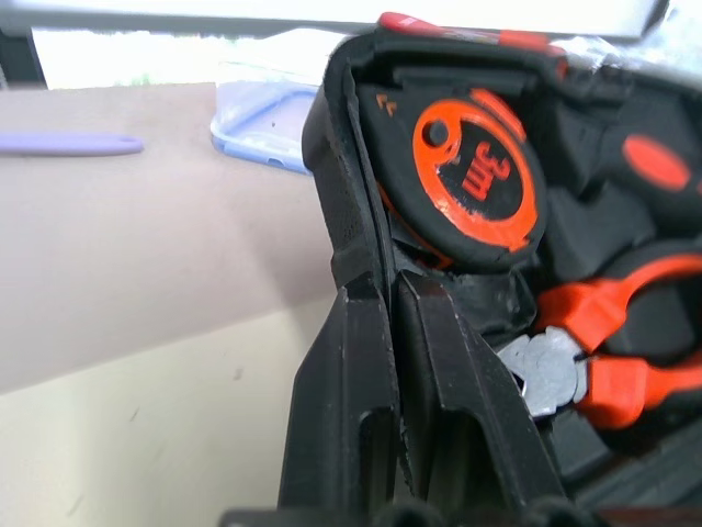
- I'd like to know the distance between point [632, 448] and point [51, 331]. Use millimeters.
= 204
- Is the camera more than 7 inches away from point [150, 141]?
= Yes
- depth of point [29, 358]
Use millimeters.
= 158
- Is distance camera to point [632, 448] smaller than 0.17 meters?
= Yes
